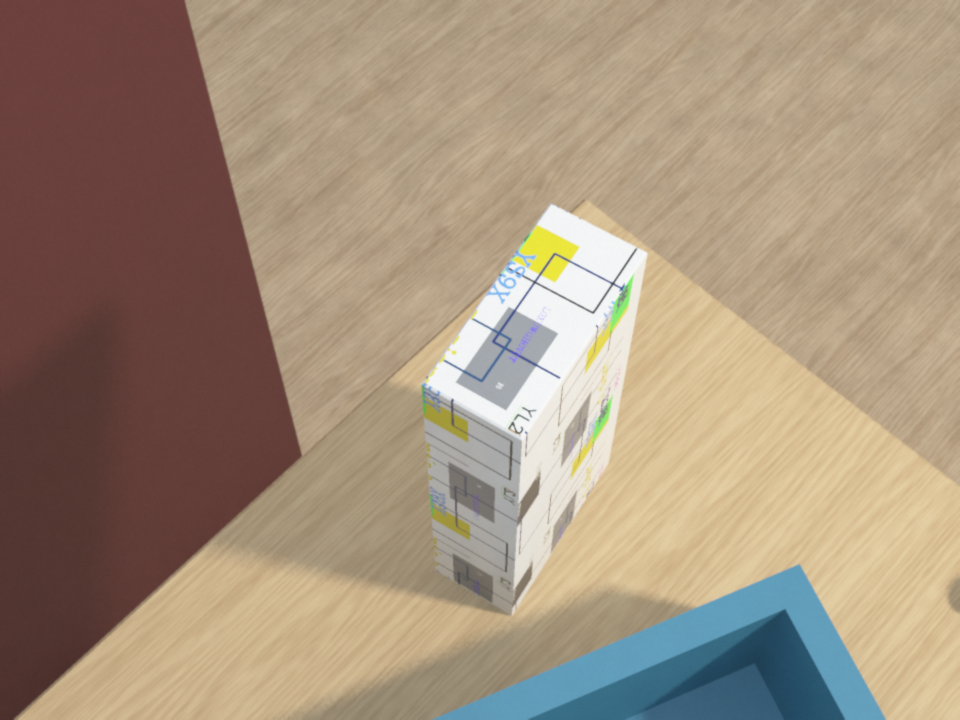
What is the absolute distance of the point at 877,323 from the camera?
172.7 cm

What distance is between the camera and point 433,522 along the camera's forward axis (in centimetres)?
60.3

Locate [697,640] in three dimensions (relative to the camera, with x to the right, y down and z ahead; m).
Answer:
(0.082, 0.105, 0.563)

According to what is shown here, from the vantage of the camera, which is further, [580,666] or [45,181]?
[45,181]

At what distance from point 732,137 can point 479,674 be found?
1319 mm

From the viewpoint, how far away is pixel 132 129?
40.49 inches

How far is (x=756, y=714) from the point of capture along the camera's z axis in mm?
622

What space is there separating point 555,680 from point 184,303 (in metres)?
0.745

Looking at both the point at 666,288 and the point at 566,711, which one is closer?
the point at 566,711

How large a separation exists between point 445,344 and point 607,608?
148mm

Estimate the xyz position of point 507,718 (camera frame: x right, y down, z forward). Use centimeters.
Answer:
(1.0, 13.1, 54.9)

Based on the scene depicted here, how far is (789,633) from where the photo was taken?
57.5cm

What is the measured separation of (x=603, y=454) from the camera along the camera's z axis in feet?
2.138

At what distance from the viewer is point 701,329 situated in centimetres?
71.1

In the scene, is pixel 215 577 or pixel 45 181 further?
pixel 45 181

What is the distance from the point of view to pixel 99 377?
1203 millimetres

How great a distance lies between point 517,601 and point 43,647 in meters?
0.930
